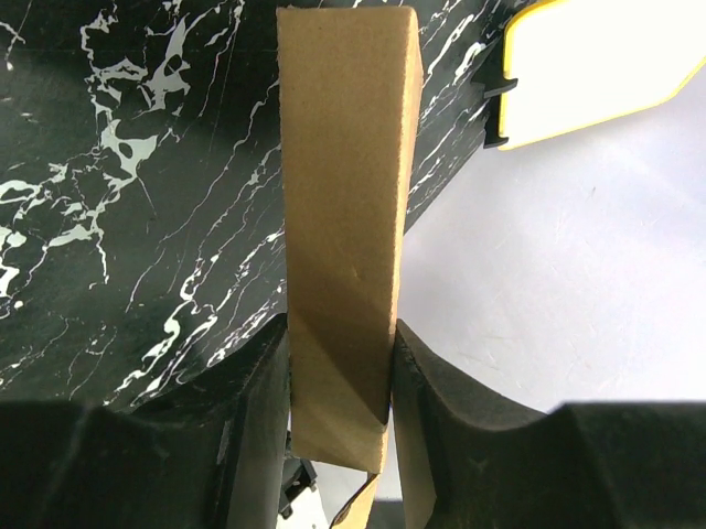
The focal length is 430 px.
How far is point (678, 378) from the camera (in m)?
0.57
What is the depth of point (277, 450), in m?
0.11
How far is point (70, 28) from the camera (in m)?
0.14
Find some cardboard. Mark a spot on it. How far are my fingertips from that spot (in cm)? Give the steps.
Where the fingertips would meet: pixel (339, 322), depth ≈ 14.9 cm
Cardboard: pixel (349, 61), depth ≈ 9.5 cm
Ahead = object depth - fingertip depth = 9.5 - 14.9 = -5.4 cm
Right of the fingertips ≈ 0.3 cm
Down from the fingertips ≈ -6.4 cm
Total distance = √(ahead² + right² + down²) = √((-5.4)² + 0.3² + (-6.4)²) = 8.4 cm
